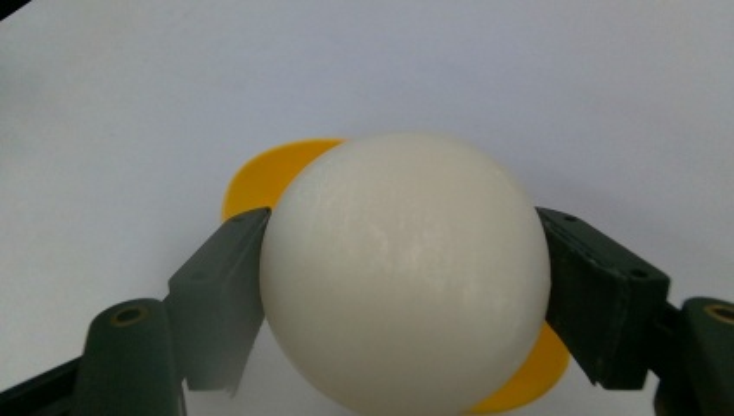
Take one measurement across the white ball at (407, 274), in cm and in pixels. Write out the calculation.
Real span ≈ 6.2 cm
Edges: (260, 274), (549, 274)
Span in the image = 549 − 260 = 289 px
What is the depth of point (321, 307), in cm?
7.1
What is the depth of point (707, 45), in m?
0.204
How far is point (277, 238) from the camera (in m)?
0.079
